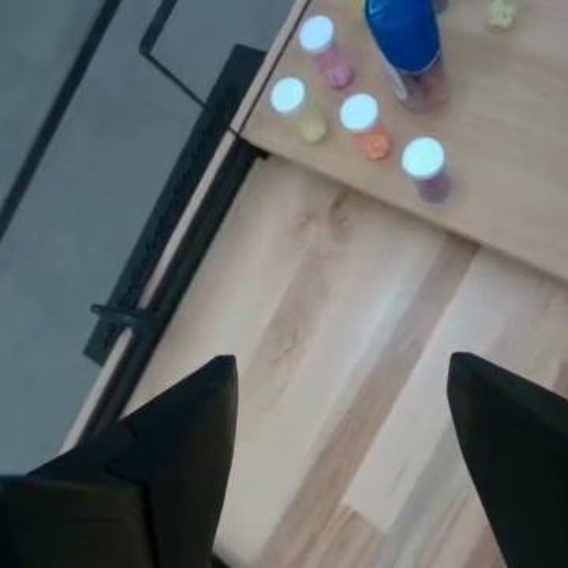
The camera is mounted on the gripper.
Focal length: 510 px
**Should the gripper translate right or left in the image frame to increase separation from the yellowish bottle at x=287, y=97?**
right

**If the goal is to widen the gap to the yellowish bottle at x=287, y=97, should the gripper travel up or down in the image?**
down

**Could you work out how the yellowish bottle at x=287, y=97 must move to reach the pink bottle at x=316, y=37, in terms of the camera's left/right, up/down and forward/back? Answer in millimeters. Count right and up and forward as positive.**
(21, 44, 0)

